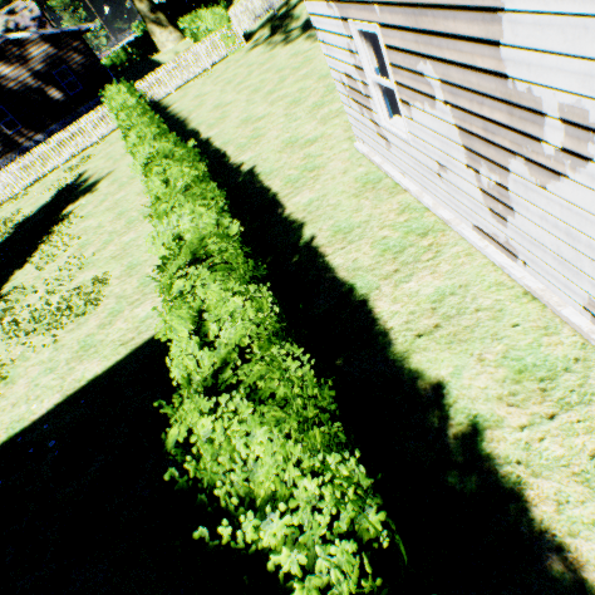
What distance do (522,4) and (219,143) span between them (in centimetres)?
1215

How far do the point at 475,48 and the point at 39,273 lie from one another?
13.4m

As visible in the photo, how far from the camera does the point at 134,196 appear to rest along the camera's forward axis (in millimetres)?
13785

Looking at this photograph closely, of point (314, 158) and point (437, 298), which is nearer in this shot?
point (437, 298)

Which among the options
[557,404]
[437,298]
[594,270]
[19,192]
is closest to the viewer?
[594,270]

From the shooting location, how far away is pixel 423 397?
428cm

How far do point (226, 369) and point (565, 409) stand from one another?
312 cm

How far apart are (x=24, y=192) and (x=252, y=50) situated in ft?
48.1

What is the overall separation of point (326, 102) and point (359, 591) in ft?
39.6

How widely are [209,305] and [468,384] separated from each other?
2.87 metres

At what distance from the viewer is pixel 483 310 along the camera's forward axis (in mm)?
4654

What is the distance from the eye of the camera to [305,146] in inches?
405

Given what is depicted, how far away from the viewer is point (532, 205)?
3689 mm

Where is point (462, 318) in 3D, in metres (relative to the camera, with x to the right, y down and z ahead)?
(1.99, 0.25, 4.72)

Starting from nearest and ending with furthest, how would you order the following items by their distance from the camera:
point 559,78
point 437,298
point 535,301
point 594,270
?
point 559,78 → point 594,270 → point 535,301 → point 437,298

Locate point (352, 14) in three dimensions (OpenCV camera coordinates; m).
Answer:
(0.75, -3.78, 5.40)

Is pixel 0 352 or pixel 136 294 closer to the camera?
pixel 136 294

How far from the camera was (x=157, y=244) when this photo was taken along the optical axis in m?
5.92

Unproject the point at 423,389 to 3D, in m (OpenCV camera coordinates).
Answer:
(1.40, 1.02, 4.33)

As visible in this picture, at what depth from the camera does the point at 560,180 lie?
10.3 feet

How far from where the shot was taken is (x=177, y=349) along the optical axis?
3860 mm

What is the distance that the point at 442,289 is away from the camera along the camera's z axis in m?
5.15

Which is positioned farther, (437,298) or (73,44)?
(73,44)
